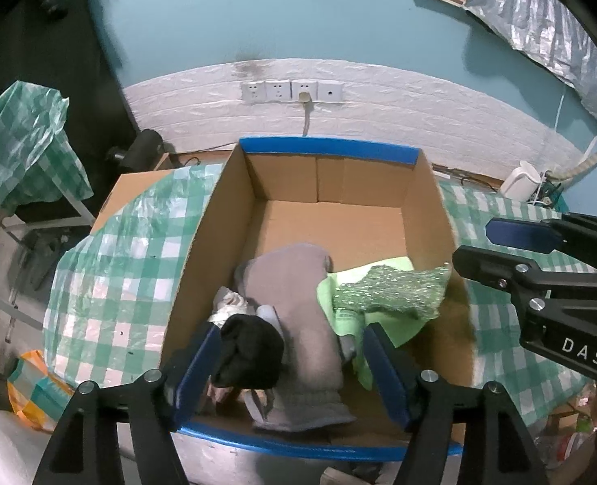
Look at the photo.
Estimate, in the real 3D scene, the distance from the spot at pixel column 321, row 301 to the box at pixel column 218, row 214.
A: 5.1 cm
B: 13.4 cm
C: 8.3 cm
B
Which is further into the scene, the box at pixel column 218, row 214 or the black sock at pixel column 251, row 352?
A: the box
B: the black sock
A
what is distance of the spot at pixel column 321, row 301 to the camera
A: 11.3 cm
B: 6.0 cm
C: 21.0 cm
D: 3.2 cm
C
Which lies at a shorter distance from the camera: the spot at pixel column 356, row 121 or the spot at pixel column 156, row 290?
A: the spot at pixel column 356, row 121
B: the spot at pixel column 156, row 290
B
